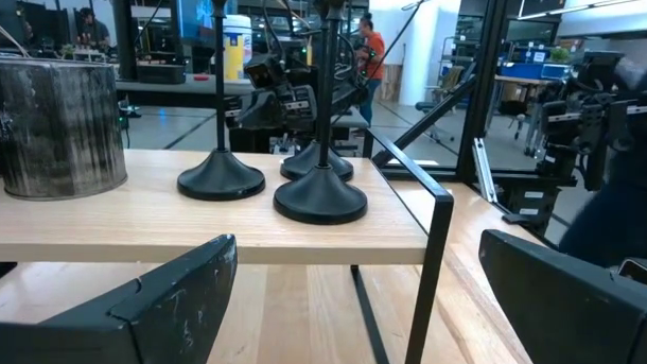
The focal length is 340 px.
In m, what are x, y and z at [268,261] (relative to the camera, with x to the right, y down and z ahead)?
(-0.031, 0.045, 0.192)

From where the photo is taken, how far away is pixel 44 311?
330mm

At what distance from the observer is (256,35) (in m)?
1.180

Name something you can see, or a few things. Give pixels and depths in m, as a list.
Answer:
- silvery jar [55,123]: 0.216 m

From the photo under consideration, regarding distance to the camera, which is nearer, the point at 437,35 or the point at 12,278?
the point at 12,278

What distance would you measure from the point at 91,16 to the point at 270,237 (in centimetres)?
492.8

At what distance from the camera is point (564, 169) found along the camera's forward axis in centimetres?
80.9

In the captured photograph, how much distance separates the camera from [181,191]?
25.0 centimetres

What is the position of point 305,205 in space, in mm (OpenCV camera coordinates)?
(-11, 15, 224)

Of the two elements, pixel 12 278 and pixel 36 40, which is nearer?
pixel 12 278

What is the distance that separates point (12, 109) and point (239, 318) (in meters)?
0.247

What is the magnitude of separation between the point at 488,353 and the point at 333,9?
32.2 cm

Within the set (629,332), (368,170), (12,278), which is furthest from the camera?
(12,278)

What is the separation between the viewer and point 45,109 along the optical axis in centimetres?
21.1

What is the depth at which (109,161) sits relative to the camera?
0.250 meters

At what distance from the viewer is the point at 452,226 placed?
1.875 feet

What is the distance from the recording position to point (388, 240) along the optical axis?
0.675 feet

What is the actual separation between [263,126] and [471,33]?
450.4 centimetres
